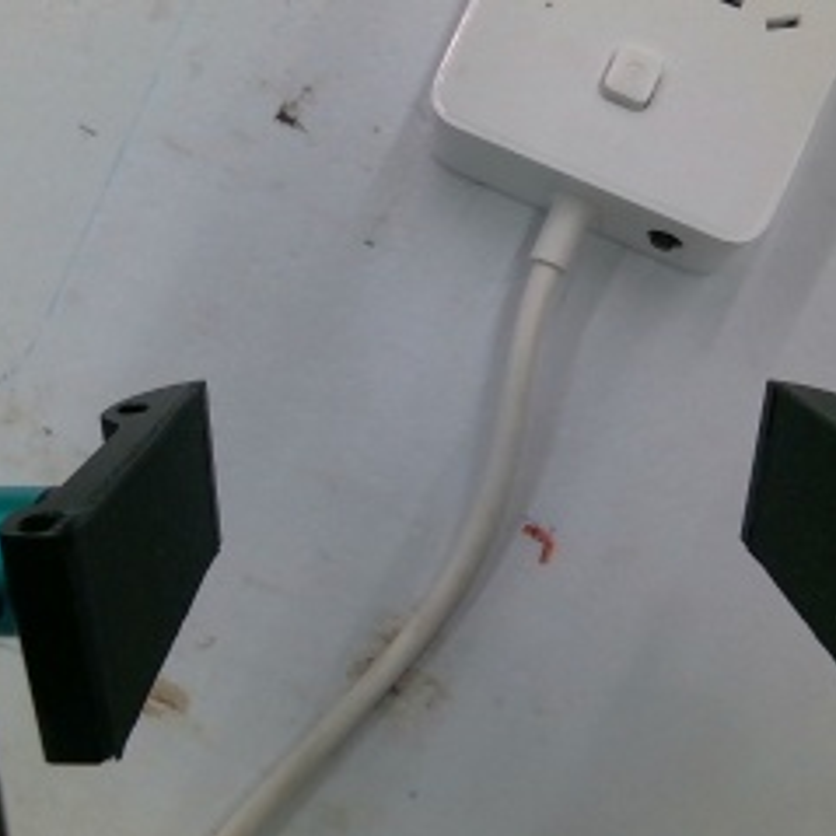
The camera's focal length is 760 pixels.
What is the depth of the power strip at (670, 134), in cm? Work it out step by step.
Real span: about 8.7 cm
Edges: (438, 134), (809, 134)
Apparent span = 809 - 438 = 371 px
Distance = focal length * real span / apparent span = 760 * 8.7 / 371 = 17.8 cm
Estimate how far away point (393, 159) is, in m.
0.210
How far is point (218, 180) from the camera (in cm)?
21.3
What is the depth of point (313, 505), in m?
0.209
